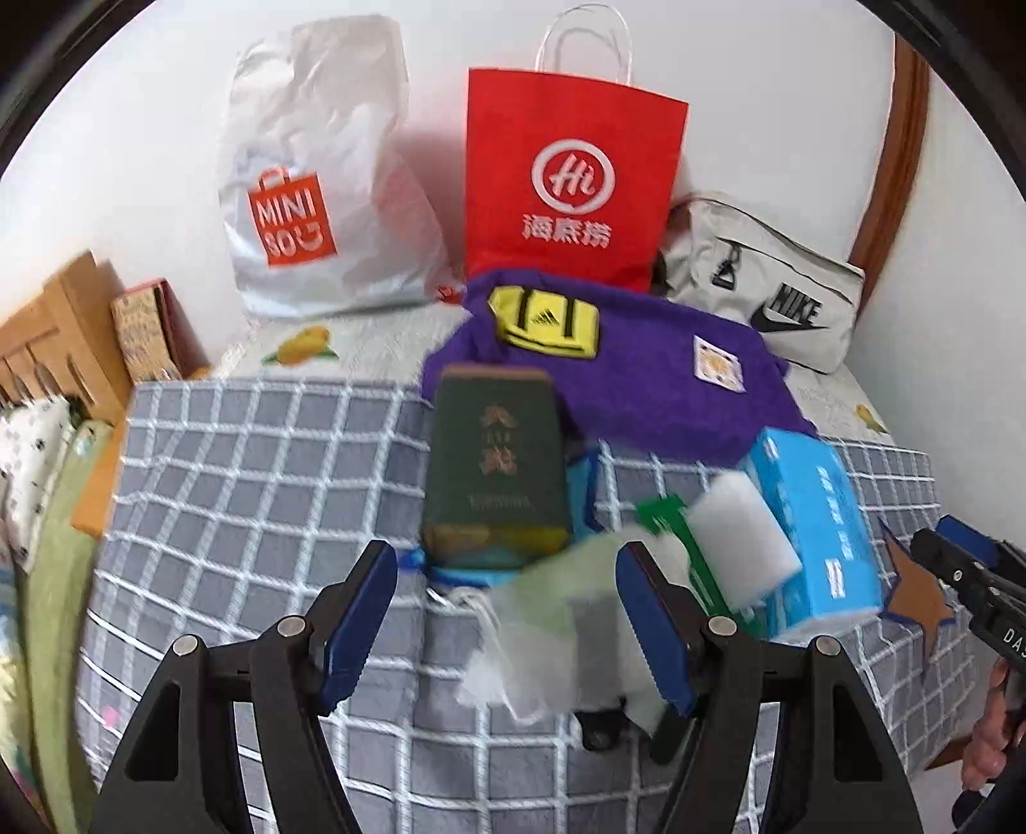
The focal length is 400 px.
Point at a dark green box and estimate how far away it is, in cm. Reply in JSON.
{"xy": [494, 461], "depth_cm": 21.4}
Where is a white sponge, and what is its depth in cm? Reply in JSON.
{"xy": [744, 531], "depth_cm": 20.7}
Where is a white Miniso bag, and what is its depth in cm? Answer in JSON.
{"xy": [320, 193], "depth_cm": 26.5}
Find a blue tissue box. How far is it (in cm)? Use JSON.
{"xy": [814, 512], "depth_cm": 21.0}
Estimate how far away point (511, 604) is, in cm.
19.5
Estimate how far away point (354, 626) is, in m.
0.08
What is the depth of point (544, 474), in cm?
21.2
